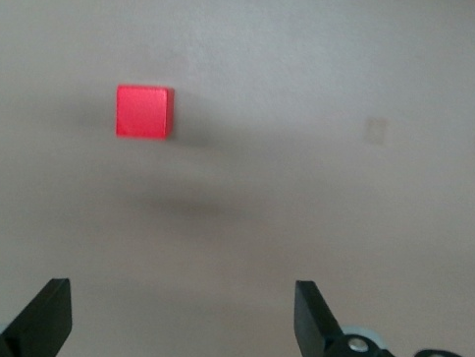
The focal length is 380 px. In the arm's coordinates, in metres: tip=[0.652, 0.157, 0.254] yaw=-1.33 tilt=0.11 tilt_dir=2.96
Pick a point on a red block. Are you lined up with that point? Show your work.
Red block: pixel (144, 108)
Where the gripper would land: (209, 157)
Error right in the picture ≈ -0.058 m
Error up in the picture ≈ 0.060 m
Picture right, in the arm's axes = (cos(yaw), sin(yaw)) = (cos(-1.33), sin(-1.33)) = (0.238, -0.971)
Picture up, in the arm's axes = (-sin(yaw), cos(yaw)) = (0.971, 0.238)
Move = error right × picture right + error up × picture up = -0.058 × (0.238, -0.971) + 0.060 × (0.971, 0.238) = (0.044, 0.071) m
Target = tip + move = (0.652, 0.157) + (0.044, 0.071) = (0.696, 0.228) m
Distance to move = √(0.044² + 0.071²) = 0.084 m
Lined up (within 0.02 m)? 0.084 ≥ 0.02, so no
